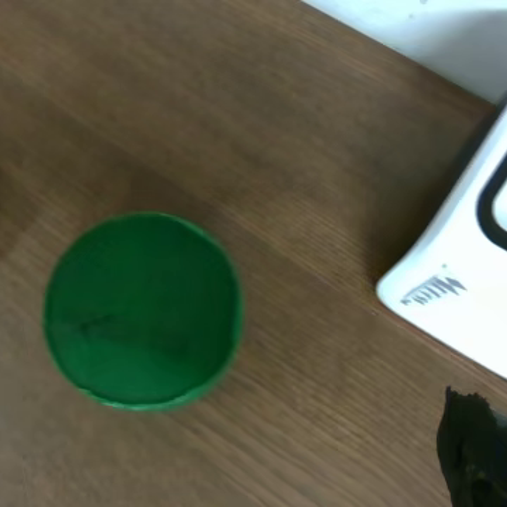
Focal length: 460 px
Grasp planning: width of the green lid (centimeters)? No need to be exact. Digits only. 6
